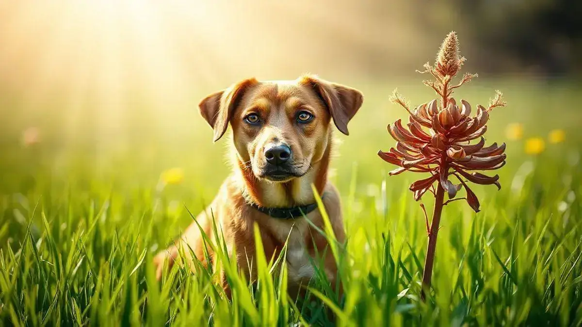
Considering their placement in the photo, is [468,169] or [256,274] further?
[256,274]

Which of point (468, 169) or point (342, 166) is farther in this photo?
point (342, 166)

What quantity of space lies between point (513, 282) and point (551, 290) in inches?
9.4

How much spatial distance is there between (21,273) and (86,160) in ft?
19.4

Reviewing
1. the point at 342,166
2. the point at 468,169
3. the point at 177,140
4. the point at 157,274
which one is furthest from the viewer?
the point at 177,140

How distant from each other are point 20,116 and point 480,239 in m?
13.0

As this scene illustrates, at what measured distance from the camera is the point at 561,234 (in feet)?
9.60

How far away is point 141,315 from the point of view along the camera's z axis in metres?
2.43

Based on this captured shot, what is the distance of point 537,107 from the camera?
13016 millimetres

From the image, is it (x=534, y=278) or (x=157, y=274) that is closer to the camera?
(x=534, y=278)

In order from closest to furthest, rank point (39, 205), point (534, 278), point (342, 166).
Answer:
point (534, 278) < point (39, 205) < point (342, 166)

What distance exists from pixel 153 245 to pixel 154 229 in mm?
208

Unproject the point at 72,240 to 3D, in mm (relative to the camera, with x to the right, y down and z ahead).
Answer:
(-1240, 438, 2586)

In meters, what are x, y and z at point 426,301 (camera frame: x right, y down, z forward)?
(0.59, 0.61, 2.00)

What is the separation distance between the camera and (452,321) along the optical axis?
1.83 m

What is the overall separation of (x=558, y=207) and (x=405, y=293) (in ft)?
7.25

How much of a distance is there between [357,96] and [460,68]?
5.34 ft

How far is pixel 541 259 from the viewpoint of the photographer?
2404 millimetres

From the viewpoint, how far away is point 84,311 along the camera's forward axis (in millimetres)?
2223

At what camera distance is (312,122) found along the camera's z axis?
328cm

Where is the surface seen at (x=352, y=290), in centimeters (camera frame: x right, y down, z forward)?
(24, 49, 176)

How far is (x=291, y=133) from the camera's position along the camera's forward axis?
3.12m

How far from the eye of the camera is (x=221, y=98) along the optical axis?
3.53m
